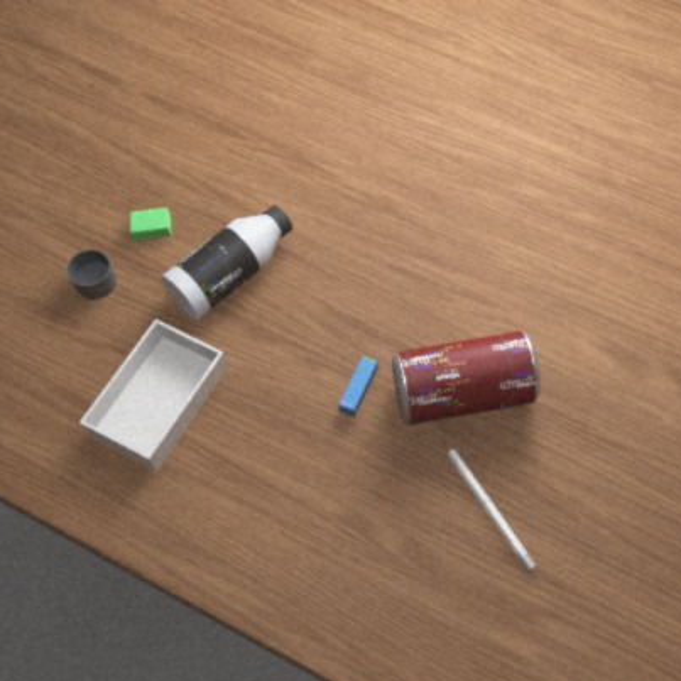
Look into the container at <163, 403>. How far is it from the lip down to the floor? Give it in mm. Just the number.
26

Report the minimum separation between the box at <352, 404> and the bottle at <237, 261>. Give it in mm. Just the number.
135

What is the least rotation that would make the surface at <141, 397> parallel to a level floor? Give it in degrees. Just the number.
0

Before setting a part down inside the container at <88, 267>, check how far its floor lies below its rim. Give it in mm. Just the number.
20

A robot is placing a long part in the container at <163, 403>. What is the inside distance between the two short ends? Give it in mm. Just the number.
113

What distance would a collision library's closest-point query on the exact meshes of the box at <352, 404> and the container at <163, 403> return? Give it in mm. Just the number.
115

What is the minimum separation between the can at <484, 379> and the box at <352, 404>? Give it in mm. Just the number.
18

